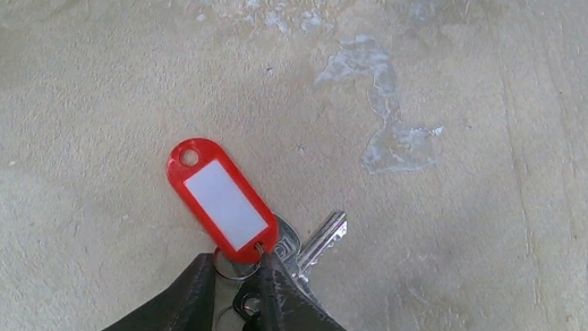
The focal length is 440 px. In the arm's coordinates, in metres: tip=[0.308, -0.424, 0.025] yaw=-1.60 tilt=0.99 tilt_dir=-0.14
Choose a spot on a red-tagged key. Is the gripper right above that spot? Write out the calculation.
Red-tagged key: pixel (239, 221)
Spot straight below the gripper: (236, 264)
Gap right in the picture ≈ 0.001 m
Gap up in the picture ≈ 0.015 m
Picture right, in the arm's axes = (cos(yaw), sin(yaw)) = (cos(-1.60), sin(-1.60)) = (-0.029, -1.000)
Picture up, in the arm's axes = (-sin(yaw), cos(yaw)) = (1.000, -0.029)
Move = gap right × picture right + gap up × picture up = 0.001 × (-0.029, -1.000) + 0.015 × (1.000, -0.029) = (0.015, -0.001) m
Goal = tip + move = (0.308, -0.424) + (0.015, -0.001) = (0.323, -0.425) m
Distance to move = √(0.015² + (-0.001)²) = 0.015 m
Lined up (within 0.02 m)? 0.015 < 0.02, so yes
